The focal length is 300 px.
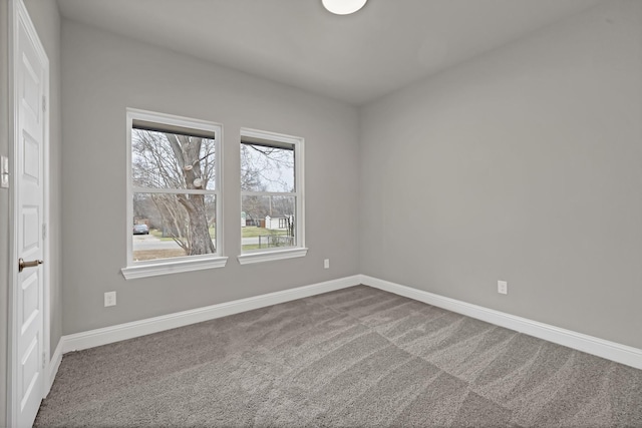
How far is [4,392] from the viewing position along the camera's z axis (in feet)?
3.97

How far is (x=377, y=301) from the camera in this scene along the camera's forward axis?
3.68m

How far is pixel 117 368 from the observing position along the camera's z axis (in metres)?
2.19

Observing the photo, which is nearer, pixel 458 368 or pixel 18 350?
pixel 18 350

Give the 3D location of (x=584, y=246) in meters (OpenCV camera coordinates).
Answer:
(2.13, 0.26, 2.42)

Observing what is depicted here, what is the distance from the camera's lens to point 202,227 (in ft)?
10.5

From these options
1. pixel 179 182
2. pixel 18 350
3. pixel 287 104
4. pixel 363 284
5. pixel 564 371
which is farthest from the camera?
pixel 363 284

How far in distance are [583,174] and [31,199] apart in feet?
12.3

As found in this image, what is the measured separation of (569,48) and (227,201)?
11.1ft

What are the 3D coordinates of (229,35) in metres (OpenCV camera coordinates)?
(-0.82, -1.59, 2.68)

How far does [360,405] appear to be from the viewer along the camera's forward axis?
1776 mm

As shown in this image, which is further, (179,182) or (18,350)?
(179,182)

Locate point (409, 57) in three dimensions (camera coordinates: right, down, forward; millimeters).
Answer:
(915, -1612, 3090)

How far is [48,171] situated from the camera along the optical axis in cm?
192

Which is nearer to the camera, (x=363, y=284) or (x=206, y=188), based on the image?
(x=206, y=188)

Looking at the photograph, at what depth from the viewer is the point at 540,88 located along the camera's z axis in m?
2.63

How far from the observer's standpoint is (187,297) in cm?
300

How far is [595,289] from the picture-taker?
238 centimetres

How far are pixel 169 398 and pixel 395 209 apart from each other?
3.10 m

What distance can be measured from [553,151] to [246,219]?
3072 millimetres

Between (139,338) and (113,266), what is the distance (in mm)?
686

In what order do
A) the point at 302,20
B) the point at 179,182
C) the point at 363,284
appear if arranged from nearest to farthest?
the point at 302,20, the point at 179,182, the point at 363,284

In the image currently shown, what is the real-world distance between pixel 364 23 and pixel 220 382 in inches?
117
